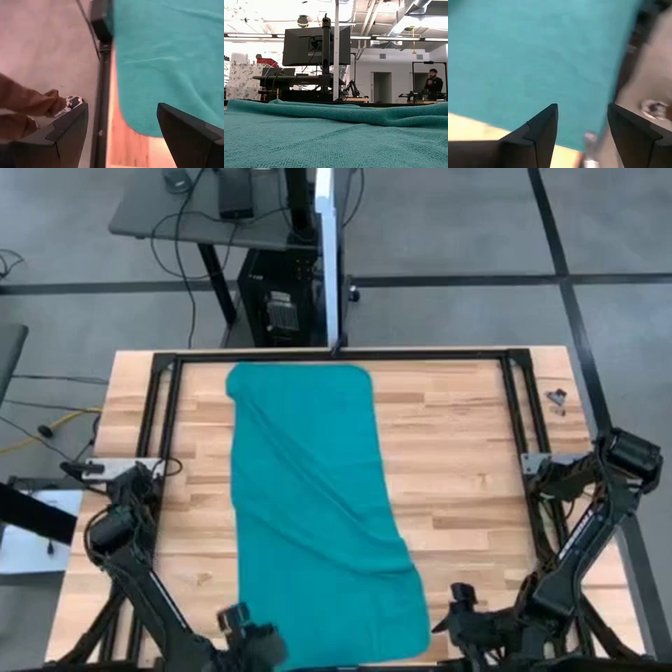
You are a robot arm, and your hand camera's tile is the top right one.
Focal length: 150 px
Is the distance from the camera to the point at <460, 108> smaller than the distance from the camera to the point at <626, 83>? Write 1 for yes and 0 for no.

0

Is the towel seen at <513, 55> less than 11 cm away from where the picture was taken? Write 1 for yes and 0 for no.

0

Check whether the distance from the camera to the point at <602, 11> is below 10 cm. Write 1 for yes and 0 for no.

0

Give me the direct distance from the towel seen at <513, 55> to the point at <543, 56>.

approx 4.2 cm

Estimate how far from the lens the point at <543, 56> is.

It's 20.7 cm away.

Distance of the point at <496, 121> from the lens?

Roughly 21.9 cm from the viewpoint.

